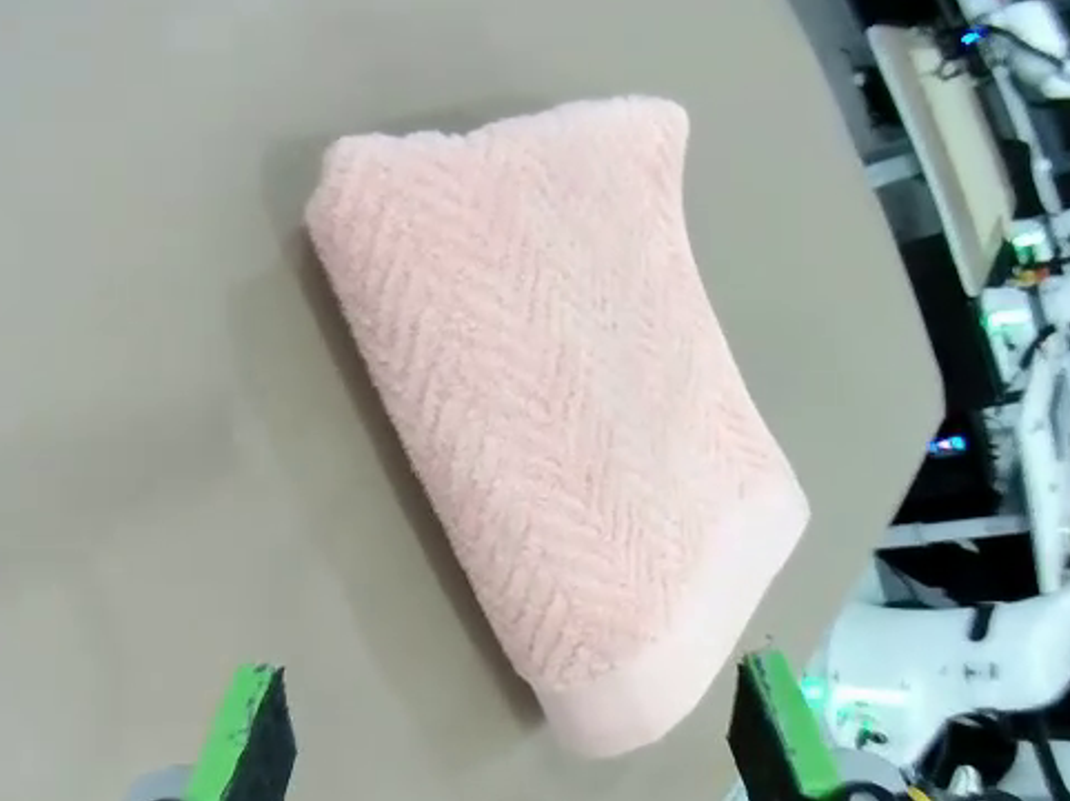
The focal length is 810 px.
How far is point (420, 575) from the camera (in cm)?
31.4
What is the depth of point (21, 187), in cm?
22.5
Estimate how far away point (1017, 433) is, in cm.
153.7
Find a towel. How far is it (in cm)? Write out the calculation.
Pixel: (549, 411)
Endpoints: (483, 127), (670, 729)
Apparent size = √((670 − 483)² + (729 − 127)²) = 630 px
Real size ≈ 24.7 cm
Depth = focal length × real size / apparent size = 810 × 24.7 / 630 = 31.8 cm
